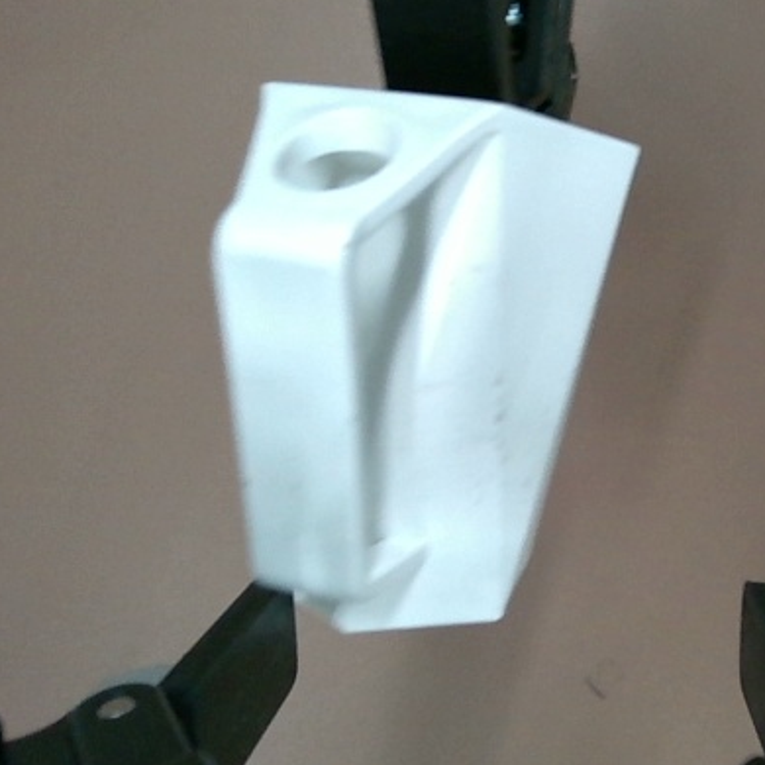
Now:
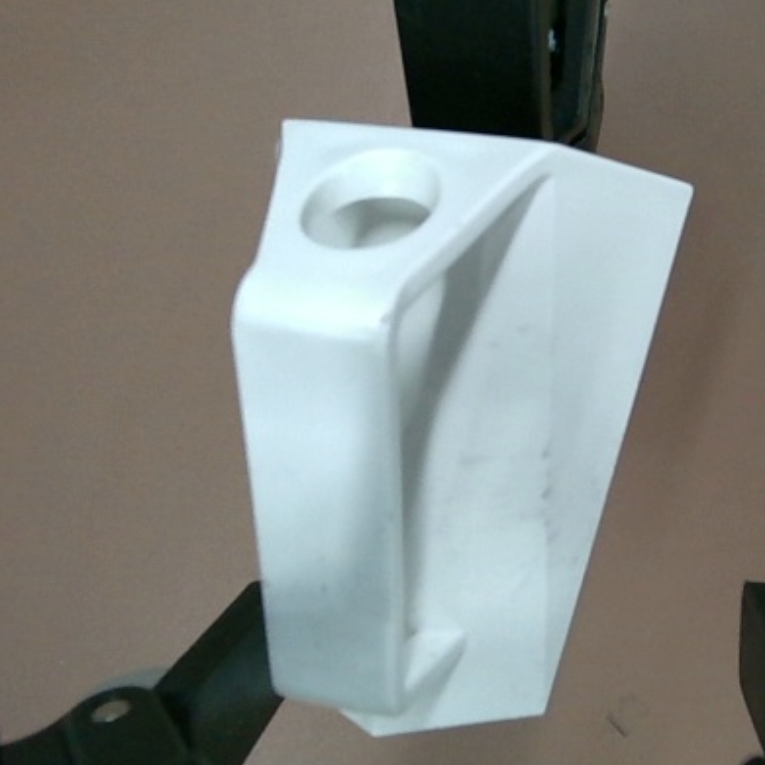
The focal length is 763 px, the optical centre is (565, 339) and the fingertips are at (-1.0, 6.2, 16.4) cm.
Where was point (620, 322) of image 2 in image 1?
[569, 268]
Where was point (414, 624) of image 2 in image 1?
[380, 532]
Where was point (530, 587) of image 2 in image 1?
[485, 503]
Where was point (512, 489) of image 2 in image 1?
[467, 413]
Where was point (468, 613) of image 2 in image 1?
[429, 524]
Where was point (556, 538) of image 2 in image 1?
[508, 460]
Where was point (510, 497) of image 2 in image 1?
[465, 420]
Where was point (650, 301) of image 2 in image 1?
[596, 250]
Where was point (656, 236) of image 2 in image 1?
[600, 192]
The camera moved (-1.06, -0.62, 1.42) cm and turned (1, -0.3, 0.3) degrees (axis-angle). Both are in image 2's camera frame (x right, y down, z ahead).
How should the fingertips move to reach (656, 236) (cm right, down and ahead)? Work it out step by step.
Same point in image 1: (600, 192)
Lens distortion: small
Corrected for the turn = (600, 192) rotated by (-1, 0.3, -0.3) degrees = (603, 206)
Shift in x = 603 − 656 = -53 px
Pixels from centre = 603 − 565 = 38 px
Depth = (focal length × move right − pixels from centre × move ahead) ÷ shift = (763 × (-1.06) − 38 × 1.42) ÷ (-53) = (-808.78 − 53.96) ÷ (-53) = -862.74 ÷ (-53) = 16.3 cm
Right of the camera = (x − centre x) × depth ÷ focal length = (656 − 565) × 16.3 ÷ 763 = 1.9 cm
Down from the camera = (y − centre y) × depth ÷ focal length = (236 − 339) × 16.3 ÷ 763 = -2.2 cm
From the fingertips = (right, down, depth) − fingertips = (1.9, -2.2, 16.3) − (-1.0, 6.2, 16.4) = (2.9, -8.4, -0.1) cm
Between the fingers? no
